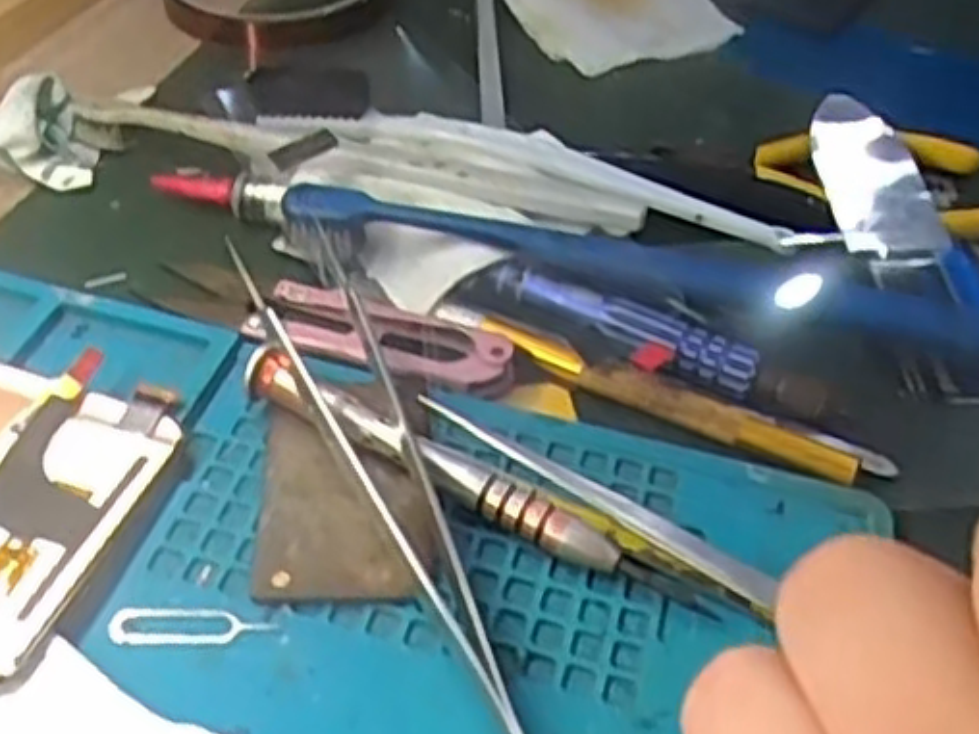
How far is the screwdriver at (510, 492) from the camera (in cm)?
25.7
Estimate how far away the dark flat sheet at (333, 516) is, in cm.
26.1
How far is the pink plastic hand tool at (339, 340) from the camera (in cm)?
30.0
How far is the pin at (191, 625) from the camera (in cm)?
23.3
